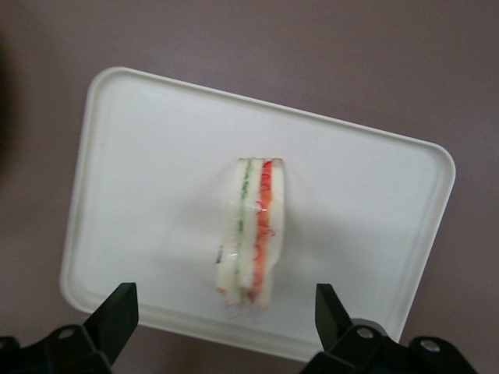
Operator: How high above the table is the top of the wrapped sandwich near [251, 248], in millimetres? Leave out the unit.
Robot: 101
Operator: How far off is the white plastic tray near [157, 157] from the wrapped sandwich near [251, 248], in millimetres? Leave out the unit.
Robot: 146
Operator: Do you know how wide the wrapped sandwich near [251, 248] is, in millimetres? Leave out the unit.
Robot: 51
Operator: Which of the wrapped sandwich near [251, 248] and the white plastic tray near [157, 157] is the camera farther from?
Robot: white plastic tray
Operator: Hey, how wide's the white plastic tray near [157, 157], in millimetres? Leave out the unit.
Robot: 272
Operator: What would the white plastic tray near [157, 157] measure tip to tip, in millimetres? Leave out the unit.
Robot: 389
